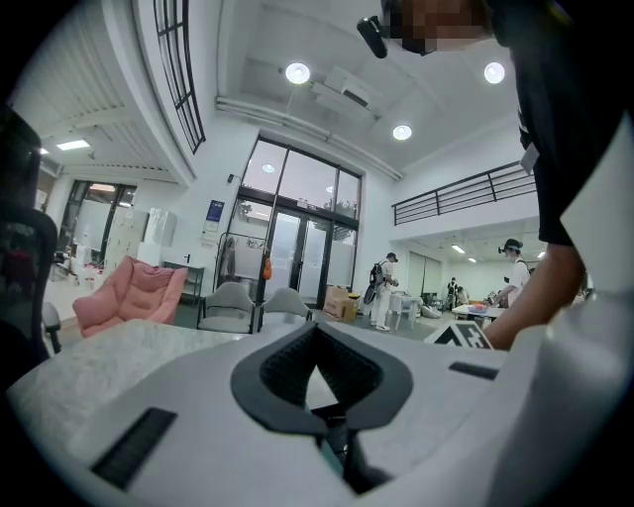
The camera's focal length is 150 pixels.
Prompt: Quick one: depth of the spot at pixel (342,166)? Roughly is fine.
Response: 4.6 m.

Prompt: Quick one: depth of the spot at pixel (250,119)? Roughly is fine.
Response: 3.1 m.

Prompt: Quick one: depth of the spot at pixel (261,281)? Roughly is fine.
Response: 3.3 m.

Prompt: Quick one: depth of the spot at pixel (179,255)? Roughly is fine.
Response: 2.4 m.

